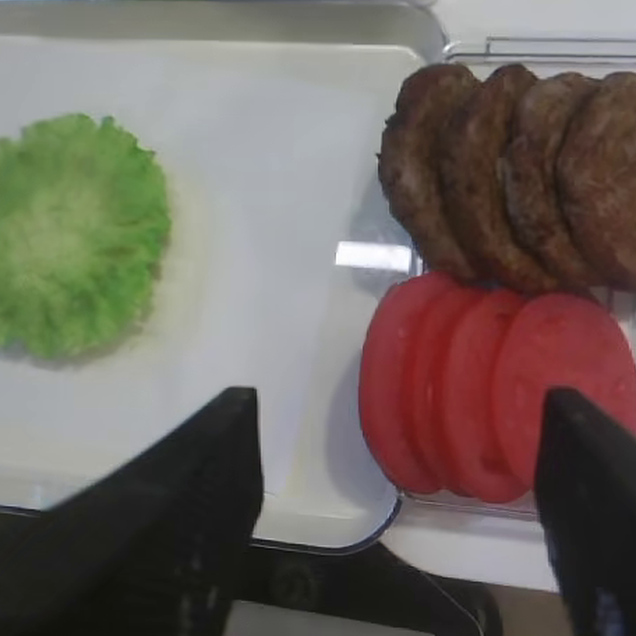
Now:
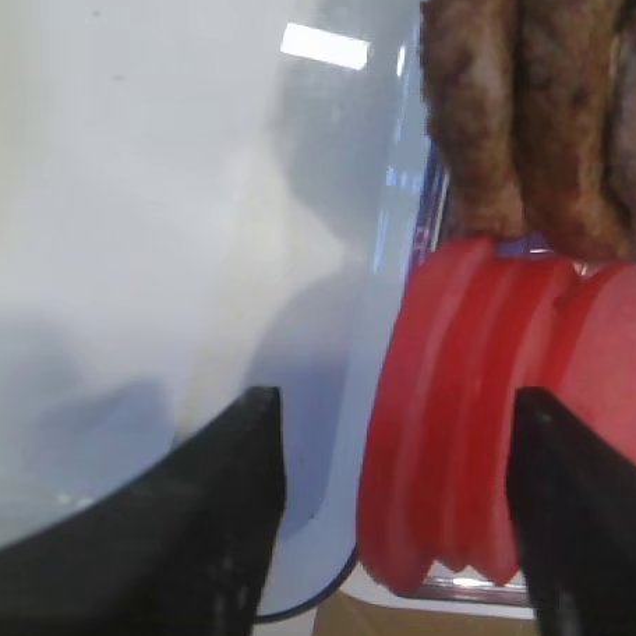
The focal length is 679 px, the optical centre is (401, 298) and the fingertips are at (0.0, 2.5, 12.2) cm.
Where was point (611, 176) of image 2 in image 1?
[516, 233]
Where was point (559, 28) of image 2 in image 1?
[454, 156]
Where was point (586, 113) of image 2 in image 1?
[478, 196]
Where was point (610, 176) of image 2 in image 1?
[515, 233]
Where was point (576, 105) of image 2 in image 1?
[470, 192]
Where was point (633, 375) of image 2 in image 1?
[577, 362]
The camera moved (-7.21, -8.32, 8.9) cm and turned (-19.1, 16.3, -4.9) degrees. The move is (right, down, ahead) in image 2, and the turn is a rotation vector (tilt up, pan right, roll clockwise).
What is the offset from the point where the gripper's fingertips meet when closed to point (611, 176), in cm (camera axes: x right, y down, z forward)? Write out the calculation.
In image 1: (516, 233)
Lens distortion: small
Without the rotation = (516, 233) rotated by (19.1, -16.3, 4.9) degrees = (337, -9)
Parallax in x = 337 - 611 = -274 px
Pixels from centre = 337 - 401 = -64 px
Depth = (focal length * move right - pixels from centre * move ahead) / parallax = (679 * (-7.21) - (-64) * 8.9) / (-274) = (-4895.59 - (-569.6)) / (-274) = -4325.99 / (-274) = 15.8 cm
Right of the camera = (x - centre x) * depth / focal length = (611 - 401) * 15.8 / 679 = 4.9 cm
Down from the camera = (y - centre y) * depth / focal length = (176 - 298) * 15.8 / 679 = -2.8 cm
Offset = (right, down, depth) - fingertips = (4.9, -2.8, 15.8) - (0.0, 2.5, 12.2) = (4.9, -5.3, 3.6) cm
Would closing now pinch that exact spot? no
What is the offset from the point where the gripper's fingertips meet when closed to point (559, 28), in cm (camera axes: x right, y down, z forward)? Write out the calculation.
In image 1: (454, 156)
Lens distortion: small
Without the rotation = (454, 156) rotated by (19.1, -16.3, 4.9) degrees = (276, -118)
Parallax in x = 276 - 559 = -283 px
Pixels from centre = 276 - 401 = -125 px
Depth = (focal length * move right - pixels from centre * move ahead) / parallax = (679 * (-7.21) - (-125) * 8.9) / (-283) = (-4895.59 - (-1112.5)) / (-283) = -3783.09 / (-283) = 13.4 cm
Right of the camera = (x - centre x) * depth / focal length = (559 - 401) * 13.4 / 679 = 3.1 cm
Down from the camera = (y - centre y) * depth / focal length = (28 - 298) * 13.4 / 679 = -5.3 cm
Offset = (right, down, depth) - fingertips = (3.1, -5.3, 13.4) - (0.0, 2.5, 12.2) = (3.1, -7.8, 1.2) cm
Would closing now pinch that exact spot? no
